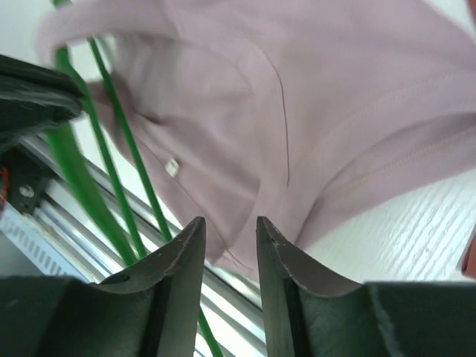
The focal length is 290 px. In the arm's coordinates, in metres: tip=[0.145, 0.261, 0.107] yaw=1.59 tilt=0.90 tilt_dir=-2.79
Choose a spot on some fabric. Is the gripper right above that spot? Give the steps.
Fabric: pixel (300, 113)
Where the gripper would land: (275, 202)
Offset right in the picture ~ 0.023 m
Offset up in the picture ~ 0.066 m
Picture right, in the arm's axes = (cos(yaw), sin(yaw)) = (cos(1.59), sin(1.59)) = (-0.019, 1.000)
Picture up, in the arm's axes = (-sin(yaw), cos(yaw)) = (-1.000, -0.019)
Move = offset right * picture right + offset up * picture up = 0.023 * (-0.019, 1.000) + 0.066 * (-1.000, -0.019) = (-0.066, 0.022) m
New position = tip + move = (0.145, 0.261) + (-0.066, 0.022) = (0.079, 0.283) m
Length of the move = sqrt((-0.066)**2 + 0.022**2) = 0.070 m
Lined up (within 0.02 m)? 0.070 >= 0.02, so no
